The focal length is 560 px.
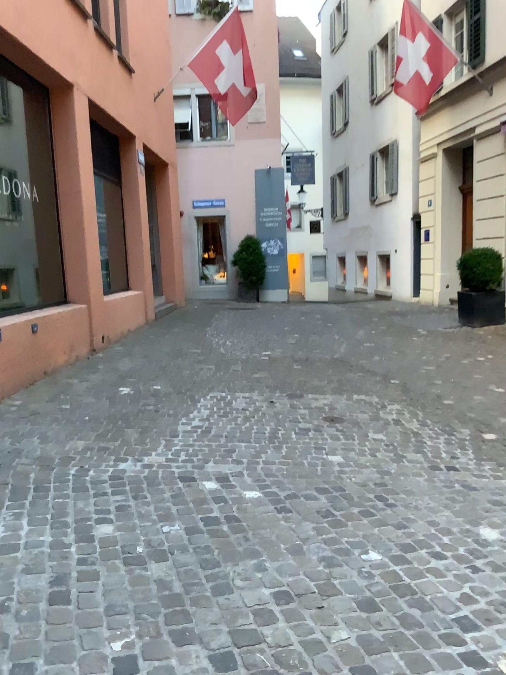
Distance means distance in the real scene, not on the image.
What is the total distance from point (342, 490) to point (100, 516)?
1340mm

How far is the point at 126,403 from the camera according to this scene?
4.72 m

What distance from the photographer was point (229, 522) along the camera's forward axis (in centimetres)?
275

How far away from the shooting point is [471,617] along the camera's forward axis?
2.09m

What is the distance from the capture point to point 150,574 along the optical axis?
224cm

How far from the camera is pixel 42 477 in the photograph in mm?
3141

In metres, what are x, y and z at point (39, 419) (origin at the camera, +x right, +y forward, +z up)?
(-1.59, 4.21, -0.67)

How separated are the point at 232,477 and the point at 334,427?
1289 millimetres

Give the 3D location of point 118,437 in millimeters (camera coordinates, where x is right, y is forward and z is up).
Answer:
(-919, 3873, -742)

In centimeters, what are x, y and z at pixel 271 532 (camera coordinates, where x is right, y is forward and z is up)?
(9, 266, -96)

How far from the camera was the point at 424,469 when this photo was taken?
11.7ft

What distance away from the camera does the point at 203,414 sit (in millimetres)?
4543

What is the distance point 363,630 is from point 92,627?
3.09 ft

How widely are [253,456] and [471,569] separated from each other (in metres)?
1.59

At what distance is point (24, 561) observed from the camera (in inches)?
89.4

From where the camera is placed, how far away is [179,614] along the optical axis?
2.01m

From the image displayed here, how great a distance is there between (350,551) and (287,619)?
599 millimetres
